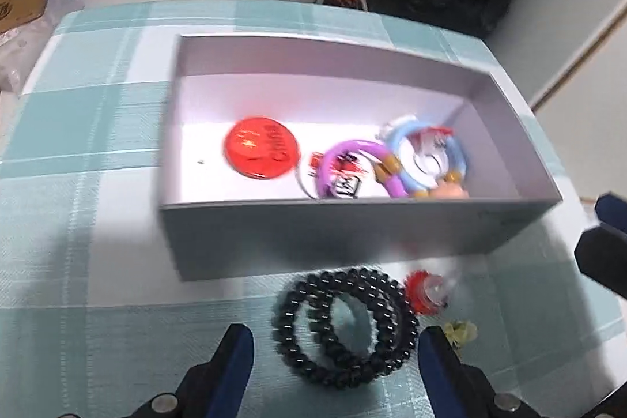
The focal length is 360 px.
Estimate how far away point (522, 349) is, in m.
0.183
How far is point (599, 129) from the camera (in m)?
0.498
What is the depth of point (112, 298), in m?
0.134
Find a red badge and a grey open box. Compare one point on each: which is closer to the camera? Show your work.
Red badge: at (261, 146), depth: about 18.2 cm
Grey open box: at (335, 233), depth: about 13.4 cm
Comparison: 13.4 < 18.2
Closer: grey open box
